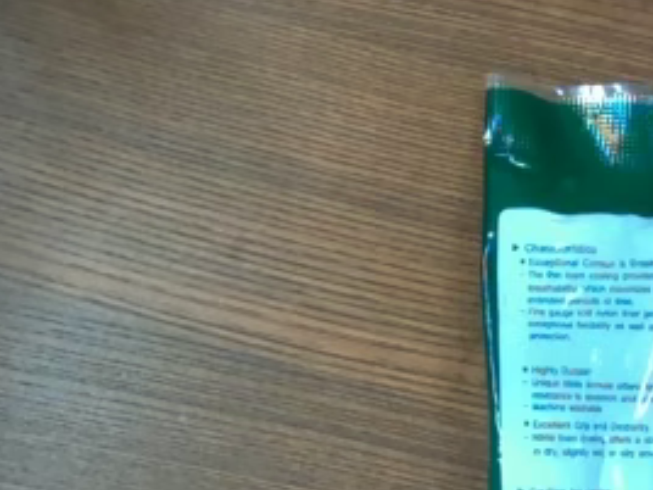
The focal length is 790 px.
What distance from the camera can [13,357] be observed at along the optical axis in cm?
23.4

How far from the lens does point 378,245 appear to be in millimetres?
240

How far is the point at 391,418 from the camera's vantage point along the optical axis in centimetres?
22.8

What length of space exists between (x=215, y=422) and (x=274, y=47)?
0.12 meters

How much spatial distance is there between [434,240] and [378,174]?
27 mm

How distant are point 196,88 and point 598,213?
5.02 inches

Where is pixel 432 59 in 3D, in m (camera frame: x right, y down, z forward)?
(0.034, -0.057, 0.253)

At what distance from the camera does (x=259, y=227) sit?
0.792ft

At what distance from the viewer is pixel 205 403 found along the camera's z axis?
9.06 inches

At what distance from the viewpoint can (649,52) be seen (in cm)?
25.2

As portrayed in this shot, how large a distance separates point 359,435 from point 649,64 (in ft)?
0.49

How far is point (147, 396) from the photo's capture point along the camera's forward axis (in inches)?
9.09

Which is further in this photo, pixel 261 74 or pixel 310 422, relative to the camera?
pixel 261 74

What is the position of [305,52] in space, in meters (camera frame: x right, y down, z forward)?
(-0.006, -0.059, 0.254)

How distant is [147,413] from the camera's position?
0.754ft

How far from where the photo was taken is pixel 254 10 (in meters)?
0.26

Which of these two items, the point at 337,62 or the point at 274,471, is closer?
the point at 274,471

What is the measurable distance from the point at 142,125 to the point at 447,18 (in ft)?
0.33

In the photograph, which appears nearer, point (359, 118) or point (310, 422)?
point (310, 422)

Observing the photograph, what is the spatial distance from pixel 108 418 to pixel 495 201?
13.0 centimetres

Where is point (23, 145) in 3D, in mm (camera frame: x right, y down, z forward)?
(-91, -29, 248)
